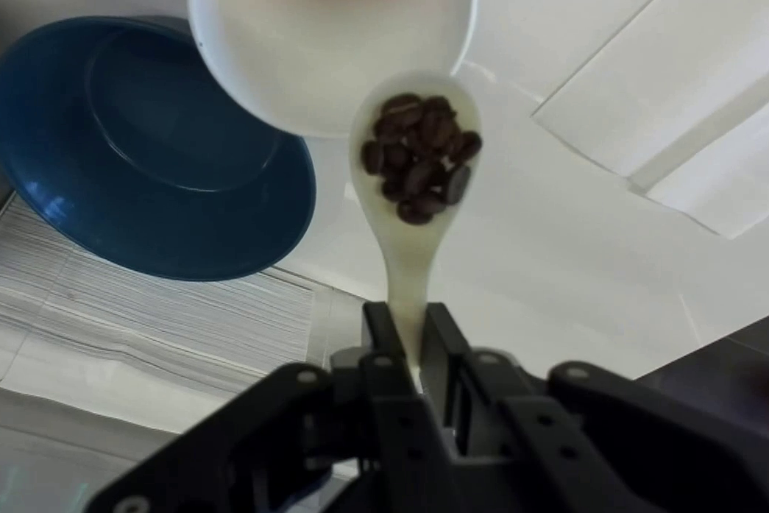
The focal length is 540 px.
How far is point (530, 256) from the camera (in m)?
0.40
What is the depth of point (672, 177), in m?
0.33
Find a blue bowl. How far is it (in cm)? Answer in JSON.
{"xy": [158, 175], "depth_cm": 36.3}
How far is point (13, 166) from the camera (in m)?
0.29
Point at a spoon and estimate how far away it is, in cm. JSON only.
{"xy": [410, 241], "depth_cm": 16.3}
